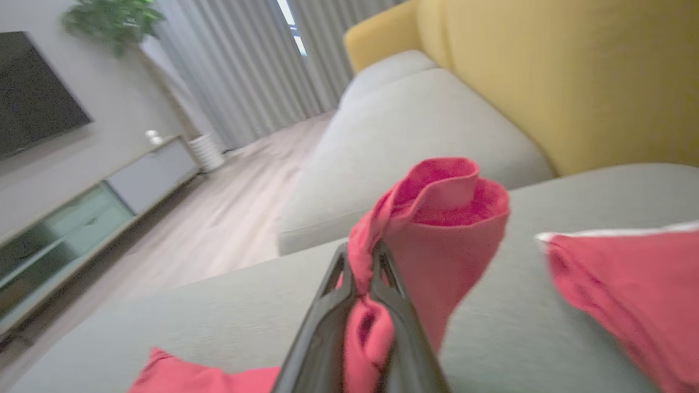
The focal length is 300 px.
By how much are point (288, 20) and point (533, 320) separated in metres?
3.686

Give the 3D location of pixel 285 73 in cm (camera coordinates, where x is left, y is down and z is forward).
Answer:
(71.7, -137.9, 351.9)

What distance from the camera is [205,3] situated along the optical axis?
328.0 cm

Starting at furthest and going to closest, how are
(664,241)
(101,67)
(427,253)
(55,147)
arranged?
(101,67), (55,147), (664,241), (427,253)

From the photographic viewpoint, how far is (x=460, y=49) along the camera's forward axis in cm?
111.5

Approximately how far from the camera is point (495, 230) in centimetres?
12.9

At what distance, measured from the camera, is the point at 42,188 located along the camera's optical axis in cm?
195.9

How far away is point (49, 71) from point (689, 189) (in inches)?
129.87

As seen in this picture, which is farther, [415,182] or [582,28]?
[582,28]

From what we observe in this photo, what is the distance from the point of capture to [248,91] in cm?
366.3

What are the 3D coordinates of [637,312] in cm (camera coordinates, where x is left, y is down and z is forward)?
(-15.6, 6.2, 14.4)

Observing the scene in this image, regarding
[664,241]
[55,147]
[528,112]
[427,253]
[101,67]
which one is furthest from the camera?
[101,67]

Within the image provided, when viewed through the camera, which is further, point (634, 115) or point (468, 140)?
point (468, 140)

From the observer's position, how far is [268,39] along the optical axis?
11.079 feet

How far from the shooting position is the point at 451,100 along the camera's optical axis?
0.830m

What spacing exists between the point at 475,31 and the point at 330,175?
597mm

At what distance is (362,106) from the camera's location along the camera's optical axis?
116.4cm

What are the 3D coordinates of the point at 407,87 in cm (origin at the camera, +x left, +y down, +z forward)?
(-22.6, -41.7, 118.0)

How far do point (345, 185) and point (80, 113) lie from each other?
272.3 centimetres

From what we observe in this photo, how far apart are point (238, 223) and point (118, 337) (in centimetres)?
130.5

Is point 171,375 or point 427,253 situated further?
point 171,375

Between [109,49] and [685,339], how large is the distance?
386.2 centimetres

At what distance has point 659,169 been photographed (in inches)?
12.59
